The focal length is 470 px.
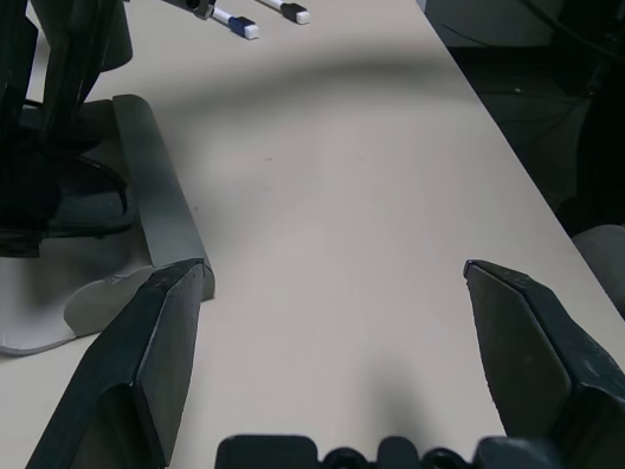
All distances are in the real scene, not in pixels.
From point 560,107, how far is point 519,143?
1.297 feet

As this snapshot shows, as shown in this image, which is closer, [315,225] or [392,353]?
[392,353]

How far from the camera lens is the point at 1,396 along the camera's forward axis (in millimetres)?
161

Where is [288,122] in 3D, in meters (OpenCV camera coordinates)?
(-0.016, -0.073, 0.304)

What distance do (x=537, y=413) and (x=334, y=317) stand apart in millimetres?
106

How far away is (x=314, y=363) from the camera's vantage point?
0.171 m

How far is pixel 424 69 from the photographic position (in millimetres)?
363

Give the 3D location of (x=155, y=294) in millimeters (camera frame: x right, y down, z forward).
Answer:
(-32, 12, 95)

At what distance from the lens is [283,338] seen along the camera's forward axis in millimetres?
179

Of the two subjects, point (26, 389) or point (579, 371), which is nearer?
point (579, 371)

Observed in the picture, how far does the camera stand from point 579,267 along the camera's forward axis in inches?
8.10

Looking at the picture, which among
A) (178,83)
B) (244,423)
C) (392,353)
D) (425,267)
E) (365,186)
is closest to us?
(244,423)

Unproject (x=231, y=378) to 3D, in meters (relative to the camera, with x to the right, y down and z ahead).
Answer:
(-0.029, 0.052, 0.166)

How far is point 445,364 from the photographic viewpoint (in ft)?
0.560

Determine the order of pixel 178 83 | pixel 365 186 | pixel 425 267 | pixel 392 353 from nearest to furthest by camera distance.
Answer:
pixel 392 353
pixel 425 267
pixel 365 186
pixel 178 83

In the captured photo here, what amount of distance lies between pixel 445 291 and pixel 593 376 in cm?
12.0

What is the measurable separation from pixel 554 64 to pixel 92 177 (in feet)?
8.254

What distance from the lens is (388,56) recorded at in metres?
0.384

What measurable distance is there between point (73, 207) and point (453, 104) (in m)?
0.247

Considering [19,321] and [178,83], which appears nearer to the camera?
[19,321]

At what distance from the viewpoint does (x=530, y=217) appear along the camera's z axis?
23.1cm

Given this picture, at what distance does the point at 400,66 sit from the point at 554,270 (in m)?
0.222

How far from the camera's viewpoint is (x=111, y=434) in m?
0.074
